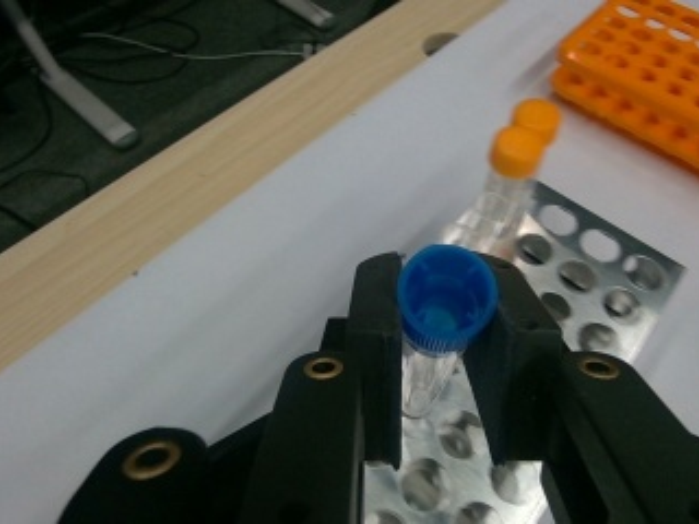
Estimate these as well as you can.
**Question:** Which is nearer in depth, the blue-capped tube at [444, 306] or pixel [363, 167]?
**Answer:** the blue-capped tube at [444, 306]

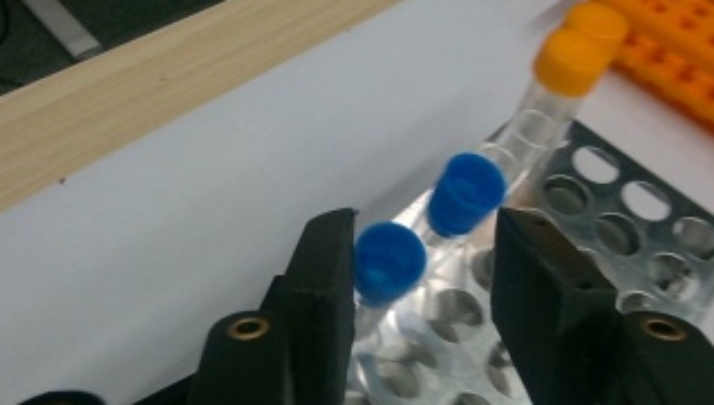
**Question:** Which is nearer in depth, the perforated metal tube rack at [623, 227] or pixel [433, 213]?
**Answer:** pixel [433, 213]

